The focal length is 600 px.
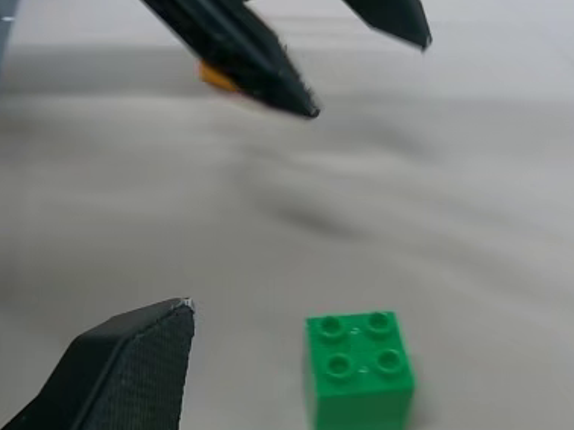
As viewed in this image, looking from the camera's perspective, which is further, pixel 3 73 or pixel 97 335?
pixel 3 73

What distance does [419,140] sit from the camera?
0.34 meters

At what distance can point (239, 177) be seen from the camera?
30.7 cm

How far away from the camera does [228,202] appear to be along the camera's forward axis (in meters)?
0.29

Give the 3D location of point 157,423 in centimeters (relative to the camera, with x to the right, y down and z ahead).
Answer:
(-1.8, 2.9, 8.3)

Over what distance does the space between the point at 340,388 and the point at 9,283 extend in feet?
0.50

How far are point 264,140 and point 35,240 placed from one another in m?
0.12

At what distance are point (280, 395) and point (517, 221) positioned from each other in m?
0.15

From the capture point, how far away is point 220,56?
219 millimetres

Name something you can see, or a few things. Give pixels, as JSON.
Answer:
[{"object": "orange cube", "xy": [217, 75]}]

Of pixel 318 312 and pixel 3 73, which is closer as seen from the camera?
pixel 318 312

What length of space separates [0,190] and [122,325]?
0.24 metres

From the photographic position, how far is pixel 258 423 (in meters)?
0.21

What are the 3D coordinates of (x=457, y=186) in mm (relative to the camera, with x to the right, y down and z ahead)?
(88, -15, 305)

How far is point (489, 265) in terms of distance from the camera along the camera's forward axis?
10.34 inches

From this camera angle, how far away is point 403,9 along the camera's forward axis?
0.26m

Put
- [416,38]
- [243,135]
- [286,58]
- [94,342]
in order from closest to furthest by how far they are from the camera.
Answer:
[94,342] < [286,58] < [416,38] < [243,135]

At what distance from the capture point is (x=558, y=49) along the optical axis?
0.44m
